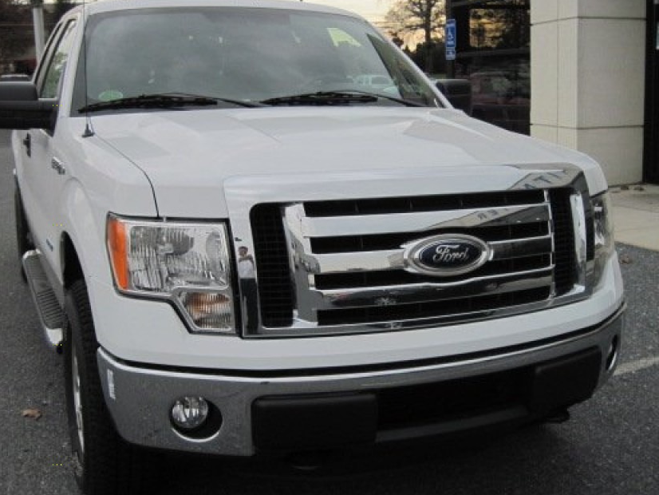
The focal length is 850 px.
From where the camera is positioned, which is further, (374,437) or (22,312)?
(22,312)

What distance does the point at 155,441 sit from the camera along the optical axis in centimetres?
254

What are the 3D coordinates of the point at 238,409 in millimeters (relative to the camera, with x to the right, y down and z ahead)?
(-262, 466, 2444)

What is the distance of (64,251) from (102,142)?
466 millimetres

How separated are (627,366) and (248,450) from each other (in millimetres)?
2715

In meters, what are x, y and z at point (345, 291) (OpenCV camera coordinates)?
(0.05, 0.13, 2.52)

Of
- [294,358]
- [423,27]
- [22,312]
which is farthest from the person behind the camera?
[423,27]

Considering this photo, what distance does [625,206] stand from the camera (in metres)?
9.66

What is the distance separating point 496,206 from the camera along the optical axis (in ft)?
8.83

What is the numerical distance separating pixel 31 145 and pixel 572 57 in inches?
308

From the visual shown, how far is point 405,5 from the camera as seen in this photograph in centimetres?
5699

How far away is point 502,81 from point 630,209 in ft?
13.9

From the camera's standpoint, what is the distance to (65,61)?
14.0 ft

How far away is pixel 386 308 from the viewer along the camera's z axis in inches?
102

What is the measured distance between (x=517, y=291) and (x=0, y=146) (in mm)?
21366

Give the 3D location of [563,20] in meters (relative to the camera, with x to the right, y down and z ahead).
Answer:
(2.94, -2.85, 10.87)

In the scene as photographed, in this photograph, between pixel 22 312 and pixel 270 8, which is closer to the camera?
pixel 270 8

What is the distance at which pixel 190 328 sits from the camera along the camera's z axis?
249cm

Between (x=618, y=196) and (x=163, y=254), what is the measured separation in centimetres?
884

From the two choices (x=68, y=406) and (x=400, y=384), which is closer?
(x=400, y=384)

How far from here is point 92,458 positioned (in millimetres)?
2830

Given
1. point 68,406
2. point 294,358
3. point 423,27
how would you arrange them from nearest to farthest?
point 294,358, point 68,406, point 423,27

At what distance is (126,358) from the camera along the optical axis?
252 centimetres
